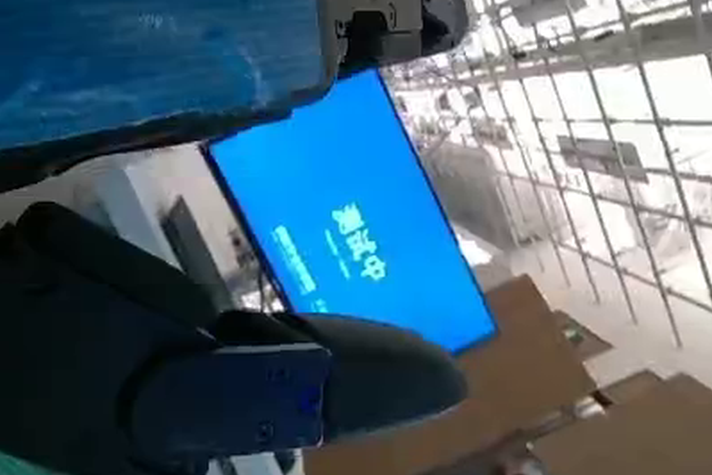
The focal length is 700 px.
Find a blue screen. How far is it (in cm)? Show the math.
Location: (348, 236)
Opposite edges: (274, 278), (436, 198)
Size in the image = √((436 - 274)² + (278 - 198)²) = 181 px
Real size ≈ 34.1 cm
Depth = focal length · real size / size in the image = 700 · 34.1 / 181 = 131.9 cm
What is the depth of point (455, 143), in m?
5.788
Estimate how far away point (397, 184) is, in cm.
132.2
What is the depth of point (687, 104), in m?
3.670
